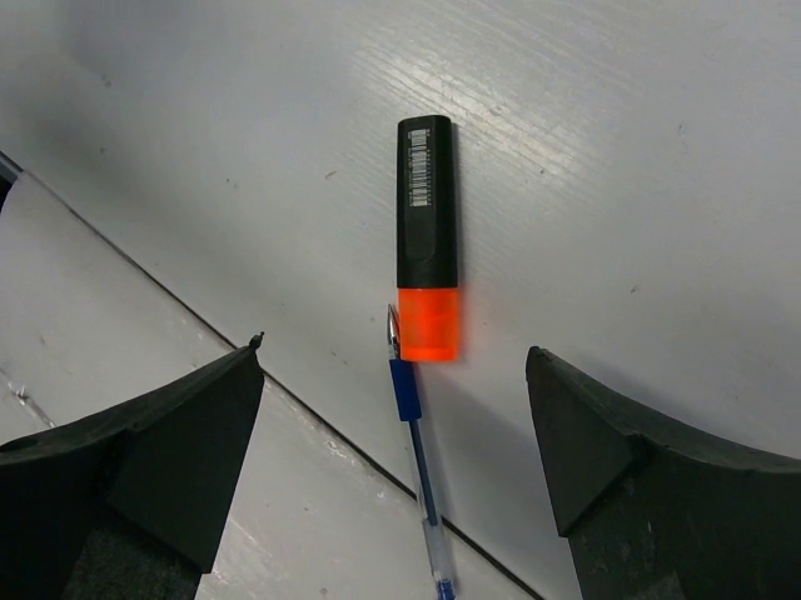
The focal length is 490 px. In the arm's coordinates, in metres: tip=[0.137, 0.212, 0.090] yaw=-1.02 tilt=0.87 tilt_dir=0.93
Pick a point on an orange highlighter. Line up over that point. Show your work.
Orange highlighter: at (427, 181)
Spot straight below the gripper: (468, 326)
Gap right in the picture ≈ -0.015 m
Gap up in the picture ≈ 0.062 m
Picture right, in the arm's axes = (cos(yaw), sin(yaw)) = (cos(-1.02), sin(-1.02)) = (0.523, -0.852)
Picture up, in the arm's axes = (-sin(yaw), cos(yaw)) = (0.852, 0.523)
Move = gap right × picture right + gap up × picture up = -0.015 × (0.523, -0.852) + 0.062 × (0.852, 0.523) = (0.045, 0.045) m
Goal = tip + move = (0.137, 0.212) + (0.045, 0.045) = (0.182, 0.257) m
Distance to move = √(0.045² + 0.045²) = 0.064 m
Lined up already (within 0.02 m)? 0.064 ≥ 0.02, so no
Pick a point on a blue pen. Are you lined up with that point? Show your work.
Blue pen: at (402, 369)
Spot straight below the gripper: (468, 326)
Gap right in the picture ≈ -0.029 m
Gap up in the picture ≈ -0.021 m
Picture right, in the arm's axes = (cos(yaw), sin(yaw)) = (cos(-1.02), sin(-1.02)) = (0.523, -0.852)
Picture up, in the arm's axes = (-sin(yaw), cos(yaw)) = (0.852, 0.523)
Move = gap right × picture right + gap up × picture up = -0.029 × (0.523, -0.852) + (-0.021) × (0.852, 0.523) = (-0.033, 0.014) m
Goal = tip + move = (0.137, 0.212) + (-0.033, 0.014) = (0.104, 0.226) m
Distance to move = √((-0.033)² + 0.014²) = 0.036 m
Lined up (within 0.02 m)? 0.036 ≥ 0.02, so no
